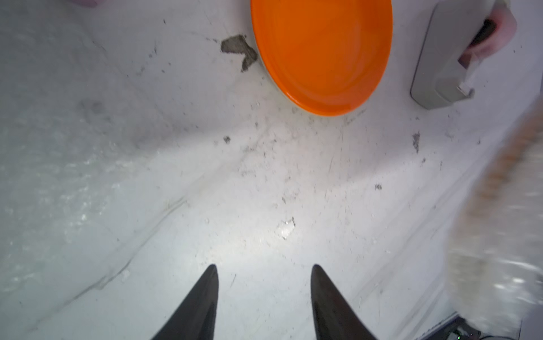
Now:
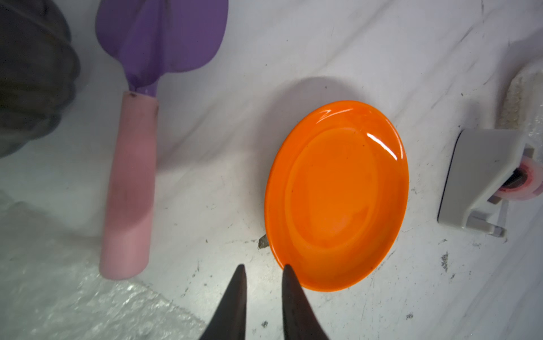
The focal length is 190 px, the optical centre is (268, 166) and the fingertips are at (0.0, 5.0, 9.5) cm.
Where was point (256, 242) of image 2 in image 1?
[218, 43]
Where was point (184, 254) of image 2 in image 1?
[140, 27]
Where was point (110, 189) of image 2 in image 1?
out of view
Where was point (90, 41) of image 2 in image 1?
out of view
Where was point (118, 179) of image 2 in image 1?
out of view
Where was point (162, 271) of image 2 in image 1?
[115, 38]
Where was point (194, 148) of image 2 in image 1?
out of view
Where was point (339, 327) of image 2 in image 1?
[306, 172]
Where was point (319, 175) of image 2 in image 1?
out of view
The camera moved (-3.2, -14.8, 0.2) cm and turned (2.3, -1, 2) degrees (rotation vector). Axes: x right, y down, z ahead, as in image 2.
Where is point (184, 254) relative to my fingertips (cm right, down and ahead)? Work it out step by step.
In image 1: (140, 27)
Lens distortion: small
Without the rotation = (140, 27) rotated by (-2.3, 1, -2) degrees = (144, 44)
Parallax in y = 44 − 254 = -210 px
Pixels from centre = 44 − 166 = -122 px
Depth = (focal length × move down − pixels from centre × move ahead) / parallax = (190 × (-14.8) − (-122) × 0.2) / (-210) = (-2812 − (-24.4)) / (-210) = -2787.6 / (-210) = 13.3 cm
Right of the camera ≈ -5.9 cm
Down from the camera ≈ 5.7 cm
Offset = (right, down, depth) − fingertips = (-5.9, 5.7, 13.3) − (0.0, 5.0, 9.5) = (-5.9, 0.7, 3.8) cm
If I closed now, would that point be between the fingertips? no
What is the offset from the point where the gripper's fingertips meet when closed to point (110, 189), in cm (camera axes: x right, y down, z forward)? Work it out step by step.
In image 1: out of view, so can't triangulate
Estimated depth ≈ 10.5 cm
Right of the camera = (x − centre x) × depth / focal length = (110 − 268) × 10.5 / 190 = -8.7 cm
Down from the camera = (y − centre y) × depth / focal length = (189 − 166) × 10.5 / 190 = 1.3 cm
Offset = (right, down, depth) − fingertips = (-8.7, 1.3, 10.5) − (0.0, 5.0, 9.5) = (-8.7, -3.7, 1.0) cm
If I closed now, would that point be between the fingertips? no
